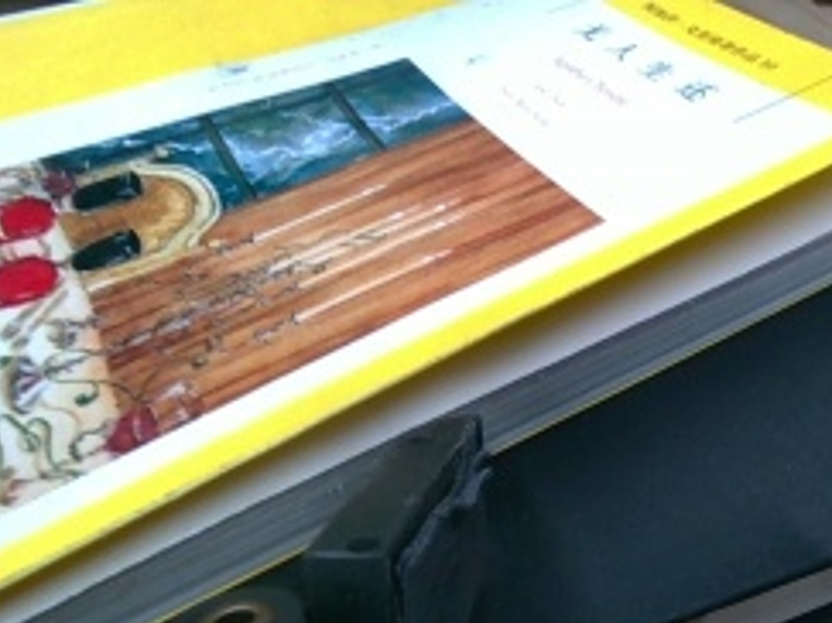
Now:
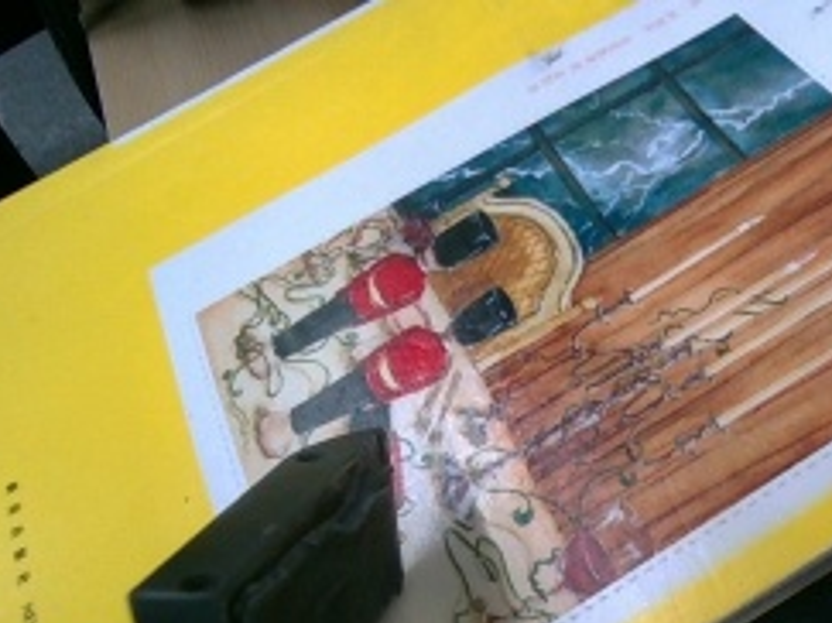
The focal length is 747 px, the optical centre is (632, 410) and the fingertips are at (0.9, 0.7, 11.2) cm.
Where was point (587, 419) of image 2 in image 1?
[178, 323]
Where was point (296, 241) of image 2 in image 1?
out of view
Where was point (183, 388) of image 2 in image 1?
out of view
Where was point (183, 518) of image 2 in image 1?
out of view
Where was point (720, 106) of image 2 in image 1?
[375, 114]
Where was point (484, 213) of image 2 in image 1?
[134, 174]
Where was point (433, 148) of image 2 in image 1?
[97, 121]
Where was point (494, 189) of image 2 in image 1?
[151, 157]
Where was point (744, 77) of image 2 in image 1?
[401, 97]
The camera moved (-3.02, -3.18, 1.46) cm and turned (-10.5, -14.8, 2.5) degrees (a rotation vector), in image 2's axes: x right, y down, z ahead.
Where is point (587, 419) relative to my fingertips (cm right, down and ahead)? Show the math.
Match in image 1: (178, 323)
Lens distortion: small
Corrected for the turn = (178, 323) rotated by (10.5, 14.8, -2.5) degrees = (395, 212)
Shift in y = 212 - 419 = -207 px
Pixels from centre = 212 - 410 = -198 px
Depth = (focal length · move down - pixels from centre · move ahead) / shift = (747 · (-3.18) - (-198) · 1.46) / (-207) = (-2375.46 - (-289.08)) / (-207) = -2086.38 / (-207) = 10.1 cm
Right of the camera = (x - centre x) · depth / focal length = (587 - 632) · 10.1 / 747 = -0.6 cm
Down from the camera = (y - centre y) · depth / focal length = (419 - 410) · 10.1 / 747 = 0.1 cm
From the fingertips = (right, down, depth) - fingertips = (-0.6, 0.1, 10.1) - (0.9, 0.7, 11.2) = (-1.5, -0.6, -1.1) cm
Between the fingers? yes
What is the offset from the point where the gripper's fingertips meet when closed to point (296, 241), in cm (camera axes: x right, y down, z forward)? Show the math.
Match in image 1: out of view, so can't triangulate
Depth by eye ≈ 13.0 cm
Right of the camera = (x - centre x) · depth / focal length = (296 - 632) · 13.0 / 747 = -5.8 cm
Down from the camera = (y - centre y) · depth / focal length = (241 - 410) · 13.0 / 747 = -2.9 cm
From the fingertips = (right, down, depth) - fingertips = (-5.8, -2.9, 13.0) - (0.9, 0.7, 11.2) = (-6.7, -3.6, 1.8) cm
Between the fingers? no
